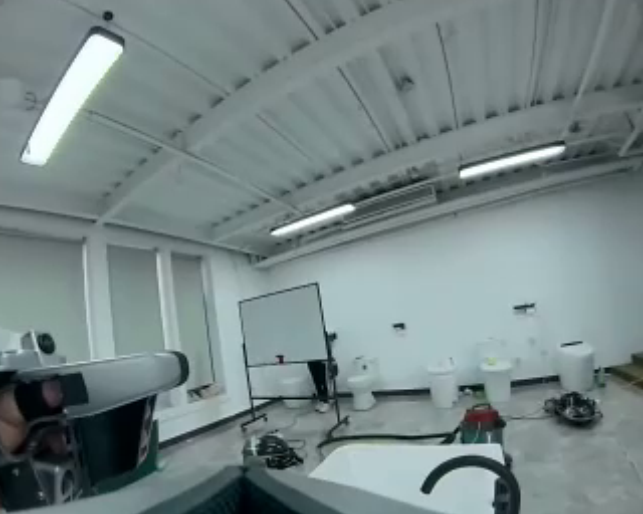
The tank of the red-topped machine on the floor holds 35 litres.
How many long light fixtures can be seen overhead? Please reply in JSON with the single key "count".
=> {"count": 3}
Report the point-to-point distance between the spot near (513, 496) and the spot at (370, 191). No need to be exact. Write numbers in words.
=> fourteen feet
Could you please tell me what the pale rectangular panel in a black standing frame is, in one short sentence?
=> It is a whiteboard on a stand.
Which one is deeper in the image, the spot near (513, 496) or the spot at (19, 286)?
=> the spot at (19, 286)
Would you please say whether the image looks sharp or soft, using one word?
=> Soft
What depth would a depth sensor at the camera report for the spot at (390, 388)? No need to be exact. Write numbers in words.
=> fifteen feet
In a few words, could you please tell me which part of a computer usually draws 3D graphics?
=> The graphics card (GPU)
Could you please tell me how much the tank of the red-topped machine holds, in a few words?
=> 35 litres
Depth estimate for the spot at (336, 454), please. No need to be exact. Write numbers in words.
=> four feet
